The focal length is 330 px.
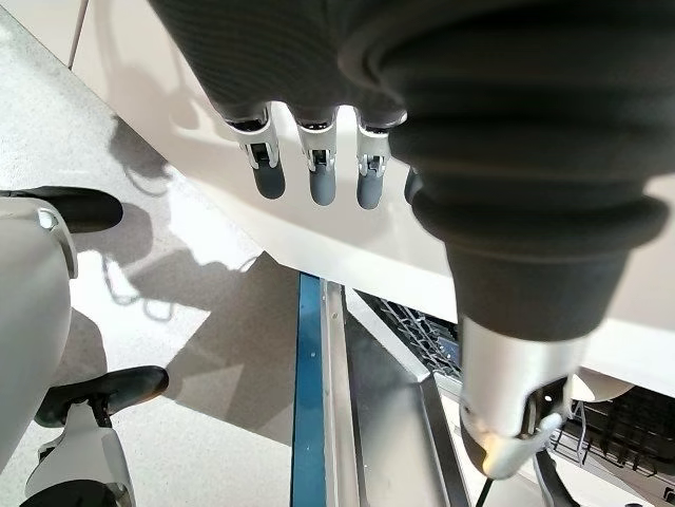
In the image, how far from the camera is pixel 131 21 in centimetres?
24.2

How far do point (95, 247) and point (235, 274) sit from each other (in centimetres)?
23.4

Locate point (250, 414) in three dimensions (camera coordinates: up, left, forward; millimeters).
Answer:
(-330, 220, 773)

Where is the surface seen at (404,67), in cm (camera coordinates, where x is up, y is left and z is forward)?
(3.3, -0.9, 5.3)

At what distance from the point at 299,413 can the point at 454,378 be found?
55.9cm

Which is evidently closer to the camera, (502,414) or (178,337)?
(502,414)

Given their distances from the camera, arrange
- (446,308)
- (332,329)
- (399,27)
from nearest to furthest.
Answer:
(399,27) < (446,308) < (332,329)

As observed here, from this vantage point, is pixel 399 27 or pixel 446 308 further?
pixel 446 308

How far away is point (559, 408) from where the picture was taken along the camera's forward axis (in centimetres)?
8.0

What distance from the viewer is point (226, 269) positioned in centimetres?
67.3

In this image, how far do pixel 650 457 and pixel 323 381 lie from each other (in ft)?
1.836

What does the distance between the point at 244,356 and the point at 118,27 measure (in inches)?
23.87

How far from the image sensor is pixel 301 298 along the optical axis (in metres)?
0.537

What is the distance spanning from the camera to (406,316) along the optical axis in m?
0.611

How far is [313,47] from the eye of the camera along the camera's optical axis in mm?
66

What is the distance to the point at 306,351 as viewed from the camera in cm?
44.3

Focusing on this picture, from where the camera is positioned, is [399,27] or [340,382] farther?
[340,382]

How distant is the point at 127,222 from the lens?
0.569 metres

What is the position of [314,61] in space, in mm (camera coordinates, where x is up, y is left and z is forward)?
(44, 6, 70)

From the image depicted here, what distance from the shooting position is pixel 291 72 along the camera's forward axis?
0.074 m

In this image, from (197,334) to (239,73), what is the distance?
0.670 metres

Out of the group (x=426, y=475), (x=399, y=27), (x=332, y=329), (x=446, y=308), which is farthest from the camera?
(x=426, y=475)

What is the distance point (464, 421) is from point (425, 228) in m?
0.062
